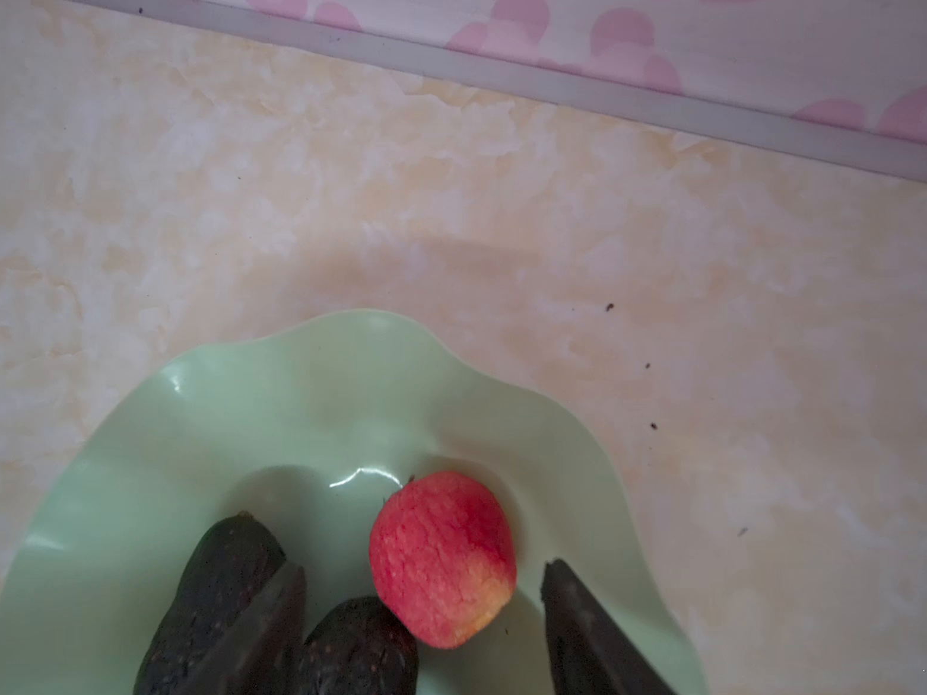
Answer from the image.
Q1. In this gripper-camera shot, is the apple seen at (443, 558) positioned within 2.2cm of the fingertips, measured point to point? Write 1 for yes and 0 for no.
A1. 0

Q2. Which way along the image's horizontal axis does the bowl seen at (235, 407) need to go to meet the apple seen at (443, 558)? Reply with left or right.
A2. right

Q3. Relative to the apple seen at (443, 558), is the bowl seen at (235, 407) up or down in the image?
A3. up

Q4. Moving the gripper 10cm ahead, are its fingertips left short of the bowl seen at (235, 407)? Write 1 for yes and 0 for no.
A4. 0

